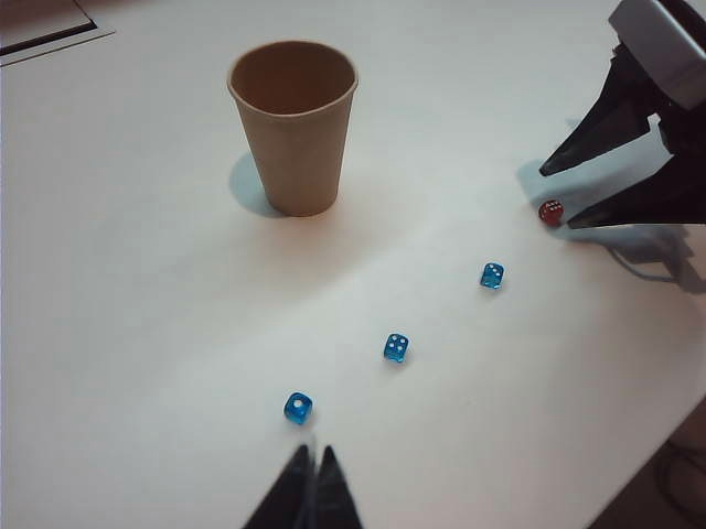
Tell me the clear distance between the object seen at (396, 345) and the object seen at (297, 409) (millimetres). 48
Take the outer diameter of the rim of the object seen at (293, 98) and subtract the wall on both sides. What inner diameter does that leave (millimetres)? 68
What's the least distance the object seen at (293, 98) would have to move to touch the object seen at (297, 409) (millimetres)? 126
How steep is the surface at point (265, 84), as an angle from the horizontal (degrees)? 80
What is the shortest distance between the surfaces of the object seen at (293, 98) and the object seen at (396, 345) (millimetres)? 104
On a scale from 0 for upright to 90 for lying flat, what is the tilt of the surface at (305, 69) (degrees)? 13
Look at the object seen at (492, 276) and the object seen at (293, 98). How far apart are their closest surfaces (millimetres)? 106
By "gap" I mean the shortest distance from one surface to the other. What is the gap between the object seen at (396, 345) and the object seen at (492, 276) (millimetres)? 68
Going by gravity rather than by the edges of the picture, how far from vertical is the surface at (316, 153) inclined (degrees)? 7
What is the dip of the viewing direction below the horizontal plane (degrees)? 53
